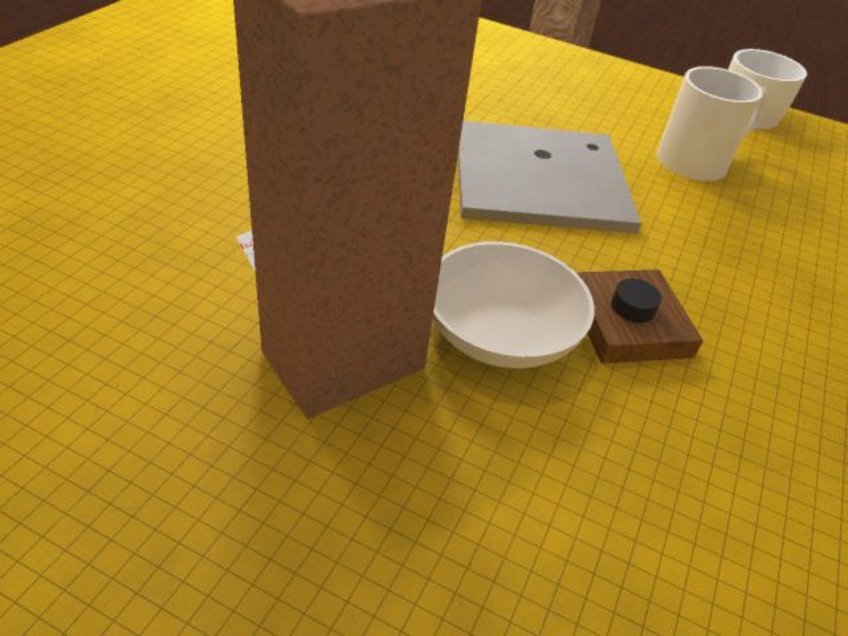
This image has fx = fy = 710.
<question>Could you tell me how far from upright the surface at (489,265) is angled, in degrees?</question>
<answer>Roughly 33°</answer>
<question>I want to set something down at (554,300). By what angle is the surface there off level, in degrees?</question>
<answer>Roughly 46°</answer>
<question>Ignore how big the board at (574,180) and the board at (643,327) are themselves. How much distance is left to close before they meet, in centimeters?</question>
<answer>Roughly 6.8 cm</answer>
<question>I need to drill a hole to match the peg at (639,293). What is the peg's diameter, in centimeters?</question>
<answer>Roughly 3.1 cm</answer>
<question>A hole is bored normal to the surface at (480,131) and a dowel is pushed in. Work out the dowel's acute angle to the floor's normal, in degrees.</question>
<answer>Roughly 0°</answer>
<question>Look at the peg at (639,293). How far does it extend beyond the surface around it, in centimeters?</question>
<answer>Roughly 1.3 cm</answer>
